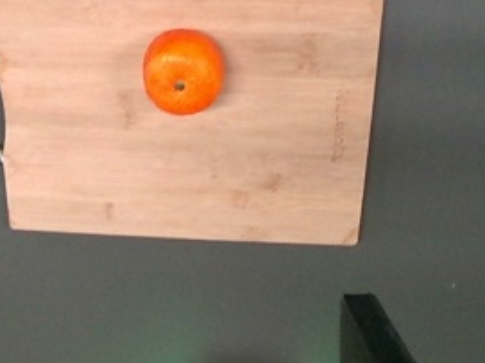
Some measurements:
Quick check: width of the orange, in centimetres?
6.5 cm
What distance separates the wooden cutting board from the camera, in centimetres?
63.4 cm
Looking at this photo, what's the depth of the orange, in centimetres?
54.3 cm
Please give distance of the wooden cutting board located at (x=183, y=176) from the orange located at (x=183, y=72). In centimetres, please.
13.1 cm
